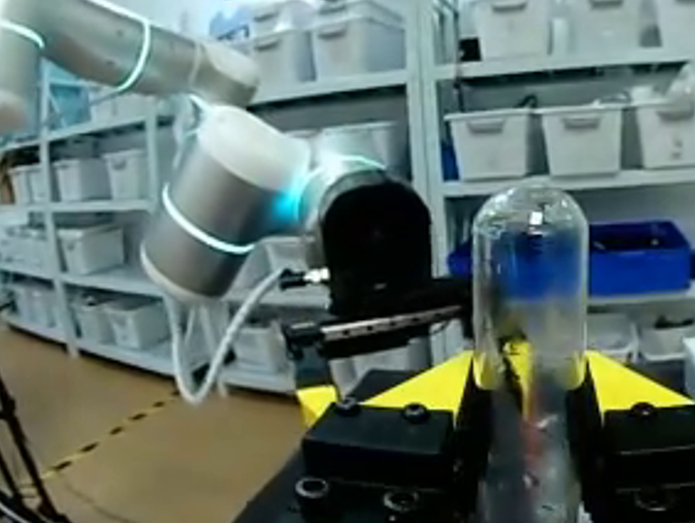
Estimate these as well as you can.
Input: Looking from the camera, how much further away is pixel [282, 92] than pixel [326, 173]?
[a] 0.91 m [b] 1.58 m [c] 4.75 m [d] 2.74 m
Output: b
Input: Estimate the real-world distance between pixel [245, 334] and pixel [333, 87].
[a] 0.55 m [b] 1.19 m
Output: b
Input: At what distance from the camera does pixel [666, 242] appear?
[a] 0.63 m [b] 1.03 m [c] 1.68 m [d] 0.39 m
Output: c
Input: How much farther into the scene does pixel [333, 87] lie than pixel [499, 122]?
[a] 0.30 m [b] 0.55 m
Output: a
Input: Compared with pixel [550, 1], is pixel [245, 334] farther from the camera?
[a] Yes [b] No
Output: a
Input: Find the distance between pixel [499, 122] and pixel [550, 1].
[a] 0.47 m [b] 0.33 m
Output: a
